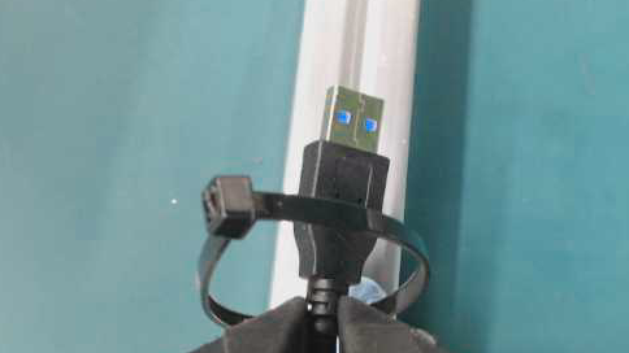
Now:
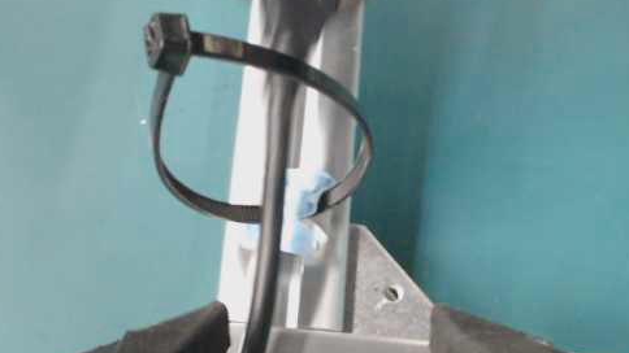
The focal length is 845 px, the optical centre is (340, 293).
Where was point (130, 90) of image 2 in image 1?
[160, 163]
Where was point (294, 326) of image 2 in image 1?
out of view
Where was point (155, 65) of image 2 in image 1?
[214, 232]
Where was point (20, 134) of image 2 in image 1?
[43, 210]
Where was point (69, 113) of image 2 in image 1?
[95, 188]
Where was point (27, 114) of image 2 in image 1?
[51, 189]
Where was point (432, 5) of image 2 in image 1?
[478, 74]
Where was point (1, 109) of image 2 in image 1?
[24, 182]
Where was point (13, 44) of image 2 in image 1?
[37, 110]
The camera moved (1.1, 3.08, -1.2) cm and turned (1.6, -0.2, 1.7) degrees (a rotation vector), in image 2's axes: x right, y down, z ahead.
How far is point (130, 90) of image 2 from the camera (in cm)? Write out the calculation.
Match in image 1: (160, 163)
Lens distortion: small
Without the rotation = (160, 163) rotated by (-1.6, 0.2, -1.7) degrees = (160, 192)
Parallax in y = 192 - 90 = 102 px
Pixels from centre = 192 - 293 = -101 px
Depth = (focal length * move down - pixels from centre * move ahead) / parallax = (845 * 3.08 - (-101) * (-1.2)) / 102 = (2602.6 - 121.2) / 102 = 2481.4 / 102 = 24.3 cm
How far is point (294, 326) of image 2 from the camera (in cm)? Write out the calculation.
Match in image 1: out of view, so can't triangulate
Estimated depth ~ 19.3 cm
